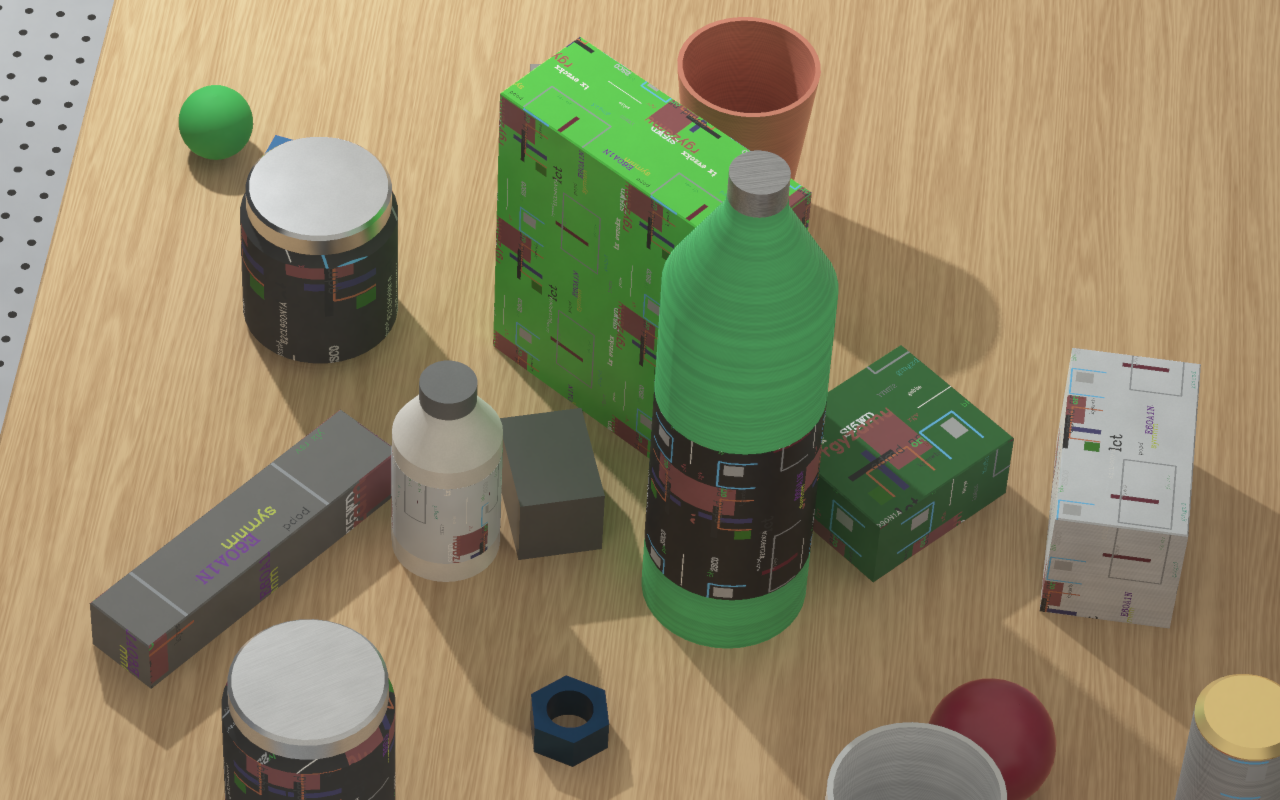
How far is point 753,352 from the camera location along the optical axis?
2.236 meters

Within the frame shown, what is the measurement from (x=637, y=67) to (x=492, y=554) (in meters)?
0.391

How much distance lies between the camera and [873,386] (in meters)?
2.473

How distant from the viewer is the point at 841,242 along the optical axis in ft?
8.562

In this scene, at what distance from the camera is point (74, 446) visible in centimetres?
248.2

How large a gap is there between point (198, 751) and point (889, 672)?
1.193ft

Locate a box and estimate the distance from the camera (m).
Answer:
[1121,488], 2.391 m

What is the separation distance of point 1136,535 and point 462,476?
13.83 inches

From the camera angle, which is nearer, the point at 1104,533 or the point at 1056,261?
the point at 1104,533

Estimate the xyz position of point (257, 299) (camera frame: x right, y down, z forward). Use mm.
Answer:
(-210, -55, 2506)

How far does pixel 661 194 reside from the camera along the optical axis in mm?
2352

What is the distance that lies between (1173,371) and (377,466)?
1.406 ft

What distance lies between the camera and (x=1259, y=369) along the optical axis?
2.557 m

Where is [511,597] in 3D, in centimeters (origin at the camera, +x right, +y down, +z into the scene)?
(-6.8, 10.5, 242.4)

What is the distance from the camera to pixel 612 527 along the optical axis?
2.460 metres

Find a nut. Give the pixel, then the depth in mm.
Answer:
(575, 703), 2365 mm

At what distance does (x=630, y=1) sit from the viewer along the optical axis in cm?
273.6

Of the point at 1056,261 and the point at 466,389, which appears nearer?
the point at 466,389
